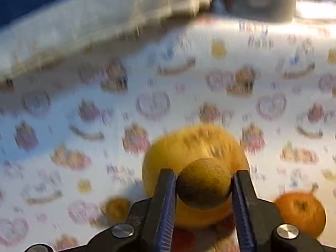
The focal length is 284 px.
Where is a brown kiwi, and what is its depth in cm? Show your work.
Pixel: (205, 182)
Edge pixels: (203, 209), (204, 158)
Apparent size = sqrt((204 - 203)^2 + (209 - 158)^2) = 51 px
Actual size: about 2.2 cm
Distance from the camera = focal length * actual size / apparent size = 284 * 2.2 / 51 = 12.3 cm
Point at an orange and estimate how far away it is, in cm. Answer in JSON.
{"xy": [300, 212], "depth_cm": 20.1}
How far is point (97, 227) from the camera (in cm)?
21.7
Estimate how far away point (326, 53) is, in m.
0.29
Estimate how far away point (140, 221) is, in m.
0.09
